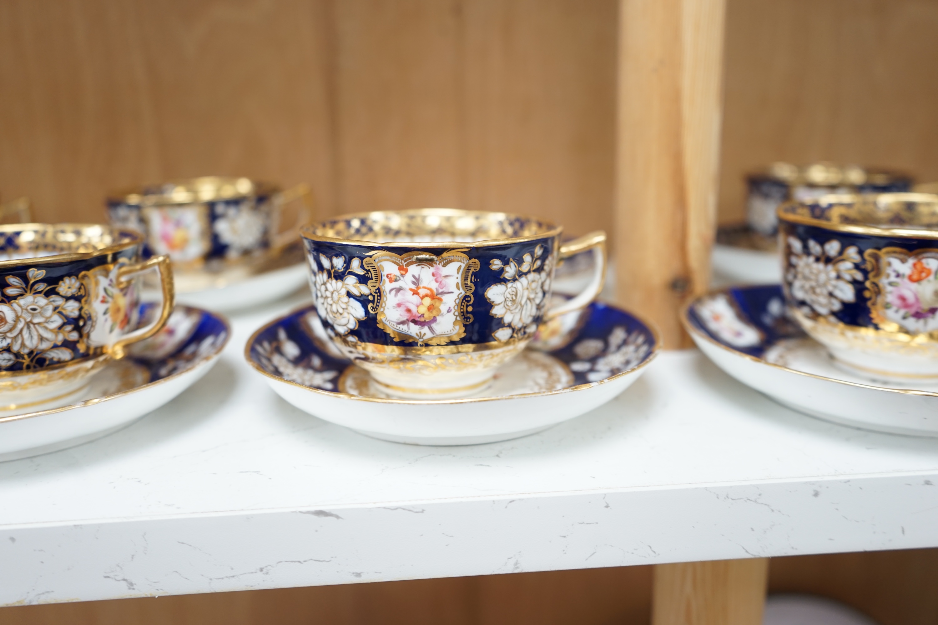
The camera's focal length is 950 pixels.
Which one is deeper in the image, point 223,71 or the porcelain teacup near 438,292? That would be point 223,71.
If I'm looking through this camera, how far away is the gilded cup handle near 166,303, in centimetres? About 33.5cm from the camera.
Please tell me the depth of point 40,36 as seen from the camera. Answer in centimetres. I'd estimate 46.8cm.
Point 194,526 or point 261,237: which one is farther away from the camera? That would be point 261,237.
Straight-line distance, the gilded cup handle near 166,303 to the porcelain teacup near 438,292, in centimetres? Best guess: 10.3cm.
